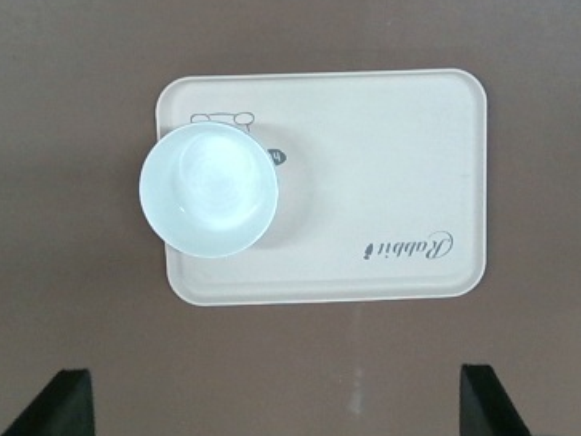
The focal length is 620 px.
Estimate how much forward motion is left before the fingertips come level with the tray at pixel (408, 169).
425 mm forward.
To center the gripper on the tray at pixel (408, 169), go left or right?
Confirmed: right.
